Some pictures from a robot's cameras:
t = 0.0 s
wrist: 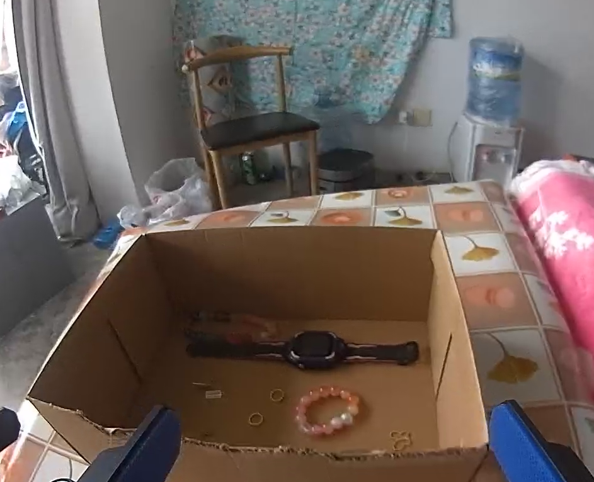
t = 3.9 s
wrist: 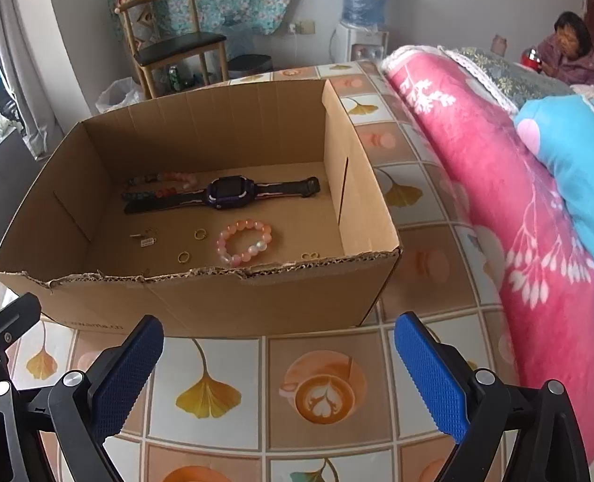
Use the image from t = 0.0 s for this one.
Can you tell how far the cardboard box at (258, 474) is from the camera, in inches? 7 inches
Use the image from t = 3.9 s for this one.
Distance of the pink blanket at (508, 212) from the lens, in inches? 11 inches
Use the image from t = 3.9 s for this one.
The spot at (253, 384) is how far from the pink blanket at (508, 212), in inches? 13 inches
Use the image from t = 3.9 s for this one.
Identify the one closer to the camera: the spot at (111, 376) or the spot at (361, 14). The spot at (111, 376)
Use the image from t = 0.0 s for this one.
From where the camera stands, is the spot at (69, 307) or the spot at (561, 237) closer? The spot at (561, 237)
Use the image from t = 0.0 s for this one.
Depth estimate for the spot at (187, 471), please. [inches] 8 inches
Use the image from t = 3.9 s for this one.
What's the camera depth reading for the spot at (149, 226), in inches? 11 inches
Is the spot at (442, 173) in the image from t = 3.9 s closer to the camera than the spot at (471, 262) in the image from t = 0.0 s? Yes
